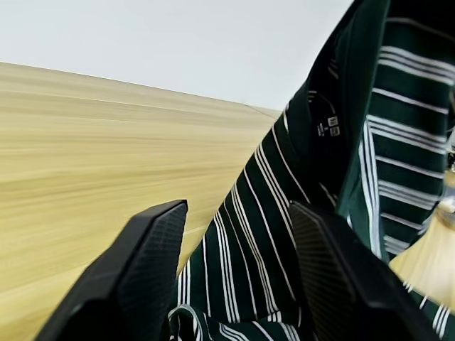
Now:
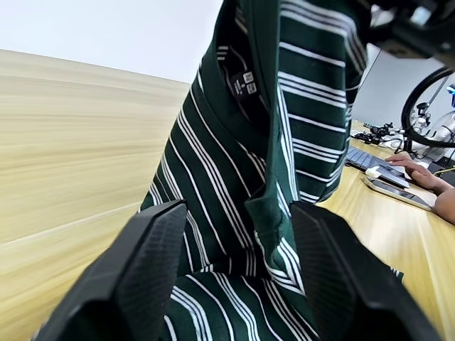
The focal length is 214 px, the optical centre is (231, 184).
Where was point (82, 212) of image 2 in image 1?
hidden
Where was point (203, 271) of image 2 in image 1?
[271, 319]
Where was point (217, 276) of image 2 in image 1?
[285, 329]
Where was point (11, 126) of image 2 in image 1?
[90, 146]
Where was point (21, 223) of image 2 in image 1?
[98, 244]
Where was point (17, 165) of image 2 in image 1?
[95, 185]
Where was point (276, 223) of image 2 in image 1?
hidden
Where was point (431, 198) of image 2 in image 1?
out of view
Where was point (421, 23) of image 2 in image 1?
out of view
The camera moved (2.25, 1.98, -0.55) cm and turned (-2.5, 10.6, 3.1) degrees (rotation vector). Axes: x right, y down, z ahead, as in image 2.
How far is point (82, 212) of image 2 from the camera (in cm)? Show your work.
Match in image 1: hidden, so can't triangulate
Estimated depth: about 19.5 cm
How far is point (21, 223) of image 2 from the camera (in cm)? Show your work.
Match in image 1: (98, 244)
Lens distortion: small
Corrected for the turn = (98, 244) rotated by (2.5, -10.6, -3.1) degrees = (42, 251)
Shift in y = 251 - 223 = 28 px
Pixels from centre = 251 - 184 = 67 px
Depth = (focal length * move down - pixels from centre * move ahead) / shift = (214 * 1.98 - 67 * (-0.55)) / 28 = (423.72 - (-36.85)) / 28 = 460.57 / 28 = 16.4 cm
